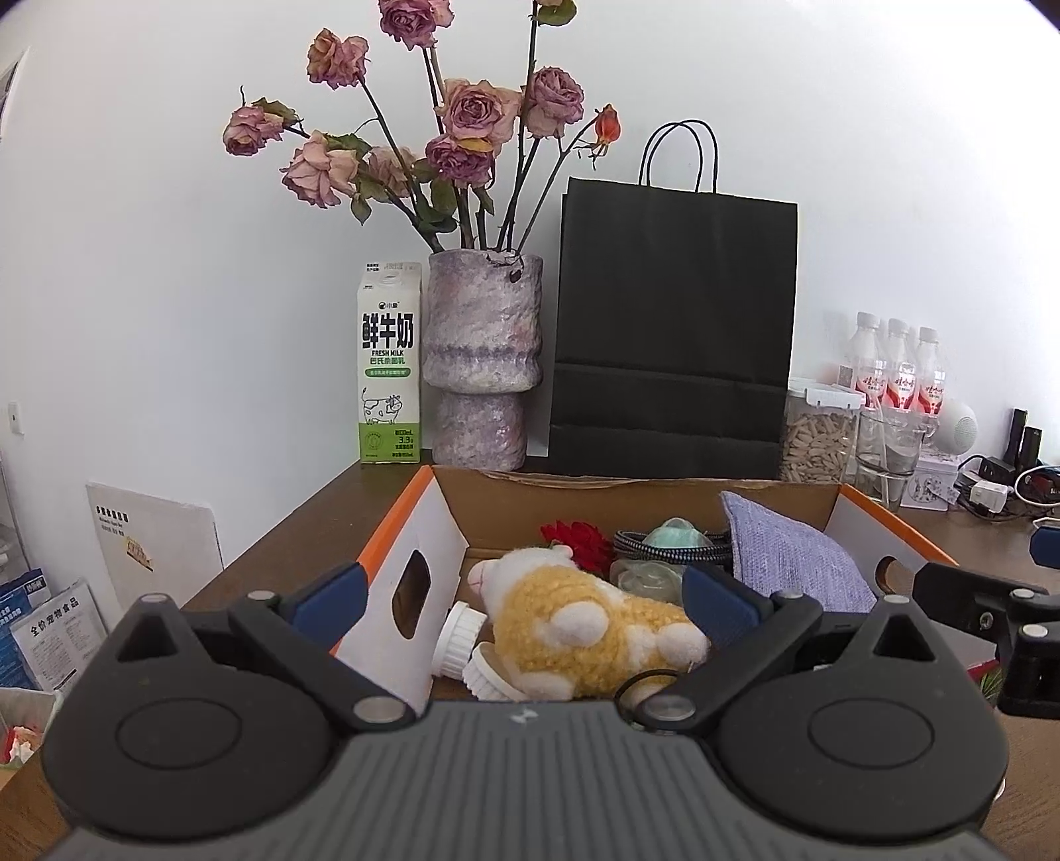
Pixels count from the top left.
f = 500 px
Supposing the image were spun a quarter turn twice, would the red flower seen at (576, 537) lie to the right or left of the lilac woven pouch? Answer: right
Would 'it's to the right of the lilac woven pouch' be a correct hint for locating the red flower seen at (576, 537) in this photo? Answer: no
